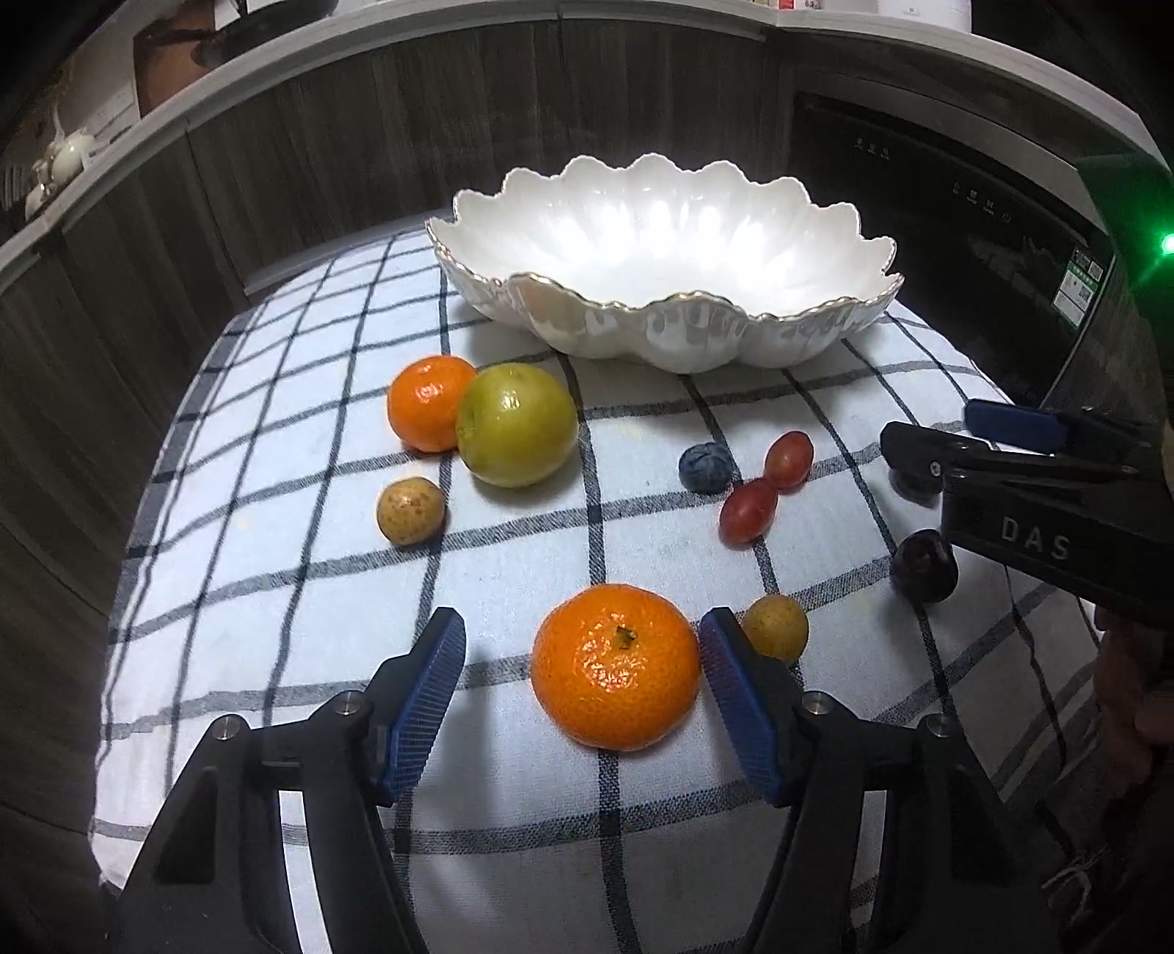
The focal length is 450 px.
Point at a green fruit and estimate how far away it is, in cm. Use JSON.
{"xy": [515, 415], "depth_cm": 15.3}
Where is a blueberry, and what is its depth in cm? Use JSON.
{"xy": [706, 465], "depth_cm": 16.9}
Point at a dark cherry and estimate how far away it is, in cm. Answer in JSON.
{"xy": [923, 571], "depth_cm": 12.7}
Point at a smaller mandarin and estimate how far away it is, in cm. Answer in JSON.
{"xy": [425, 392], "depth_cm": 17.7}
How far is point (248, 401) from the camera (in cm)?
23.2
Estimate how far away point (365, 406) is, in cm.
21.9
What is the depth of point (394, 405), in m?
0.18
